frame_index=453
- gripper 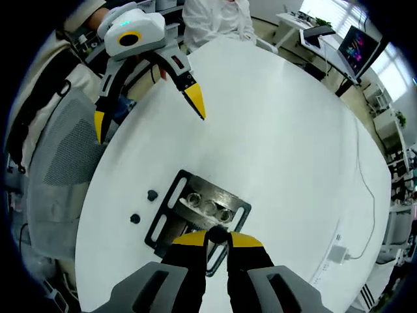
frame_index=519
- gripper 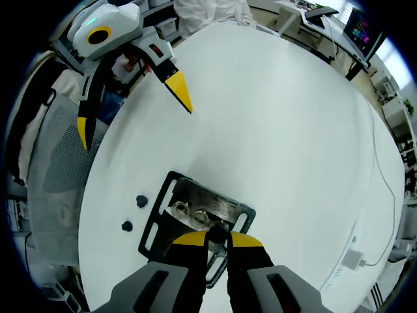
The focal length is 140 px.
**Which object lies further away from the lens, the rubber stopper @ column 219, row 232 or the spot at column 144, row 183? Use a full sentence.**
Depth comparison of the rubber stopper @ column 219, row 232 and the spot at column 144, row 183: the farther is the spot at column 144, row 183.

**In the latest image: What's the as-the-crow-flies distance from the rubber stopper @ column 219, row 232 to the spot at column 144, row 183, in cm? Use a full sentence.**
The segment joining the rubber stopper @ column 219, row 232 and the spot at column 144, row 183 has a length of 14.2 cm.

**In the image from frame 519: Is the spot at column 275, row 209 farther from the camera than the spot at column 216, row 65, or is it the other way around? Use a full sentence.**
Of the spot at column 275, row 209 and the spot at column 216, row 65, the one farther from the camera is the spot at column 216, row 65.

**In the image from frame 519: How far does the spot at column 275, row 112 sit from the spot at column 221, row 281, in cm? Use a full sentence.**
Between the spot at column 221, row 281 and the spot at column 275, row 112, the distance is 29.7 cm.

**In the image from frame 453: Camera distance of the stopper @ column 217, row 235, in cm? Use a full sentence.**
The stopper @ column 217, row 235 appears at a camera distance of 11.5 cm.

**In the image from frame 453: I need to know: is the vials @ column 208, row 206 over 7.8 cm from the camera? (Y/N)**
Y

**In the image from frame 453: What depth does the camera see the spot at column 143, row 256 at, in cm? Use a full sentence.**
From the lens, the spot at column 143, row 256 is about 19.2 cm away.

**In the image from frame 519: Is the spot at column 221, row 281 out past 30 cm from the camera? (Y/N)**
N

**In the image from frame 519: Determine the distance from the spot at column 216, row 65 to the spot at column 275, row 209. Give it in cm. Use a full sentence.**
The segment joining the spot at column 216, row 65 and the spot at column 275, row 209 has a length of 29.2 cm.

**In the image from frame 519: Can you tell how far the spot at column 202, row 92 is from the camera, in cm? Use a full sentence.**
In camera coordinates, the spot at column 202, row 92 has a depth of 21.9 cm.

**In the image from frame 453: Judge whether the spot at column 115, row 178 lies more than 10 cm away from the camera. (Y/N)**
Y

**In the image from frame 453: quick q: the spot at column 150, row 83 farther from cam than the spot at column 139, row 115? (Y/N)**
Y

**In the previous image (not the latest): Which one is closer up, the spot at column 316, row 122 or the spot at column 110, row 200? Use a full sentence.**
For the spot at column 316, row 122 versus the spot at column 110, row 200, closer to the camera is the spot at column 110, row 200.

